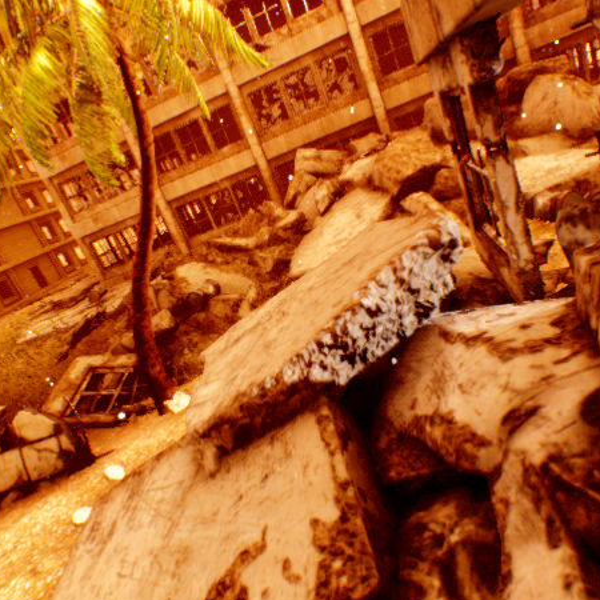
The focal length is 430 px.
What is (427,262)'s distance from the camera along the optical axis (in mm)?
3445

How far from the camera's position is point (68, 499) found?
5.55 m

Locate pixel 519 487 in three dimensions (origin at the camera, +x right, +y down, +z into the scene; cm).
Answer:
(103, 88, 208)

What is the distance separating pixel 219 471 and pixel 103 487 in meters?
3.26

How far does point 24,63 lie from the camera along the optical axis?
728cm

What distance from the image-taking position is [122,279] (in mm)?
20791

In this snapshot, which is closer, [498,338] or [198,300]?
[498,338]

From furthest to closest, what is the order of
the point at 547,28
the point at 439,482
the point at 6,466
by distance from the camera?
the point at 547,28 → the point at 6,466 → the point at 439,482

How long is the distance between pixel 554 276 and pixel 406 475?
15.4ft

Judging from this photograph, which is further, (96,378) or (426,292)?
(96,378)

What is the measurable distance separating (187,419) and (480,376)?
2431 millimetres

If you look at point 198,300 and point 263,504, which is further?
point 198,300

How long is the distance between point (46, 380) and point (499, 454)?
45.6 ft

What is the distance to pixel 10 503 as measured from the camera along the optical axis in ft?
20.3

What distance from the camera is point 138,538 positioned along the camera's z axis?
342 cm

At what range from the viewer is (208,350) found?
17.4ft

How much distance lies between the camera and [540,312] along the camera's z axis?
2.78 metres

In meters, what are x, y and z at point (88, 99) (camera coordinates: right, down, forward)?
(-3.89, -3.70, 7.57)

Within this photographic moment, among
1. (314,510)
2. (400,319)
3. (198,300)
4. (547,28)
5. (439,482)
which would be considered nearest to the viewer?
(314,510)

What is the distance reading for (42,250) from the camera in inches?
1471

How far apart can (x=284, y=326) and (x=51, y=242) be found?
139 ft

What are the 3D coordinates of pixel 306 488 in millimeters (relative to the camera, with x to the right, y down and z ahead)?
(32, 1186, 2734)

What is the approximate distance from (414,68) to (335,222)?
7830 mm
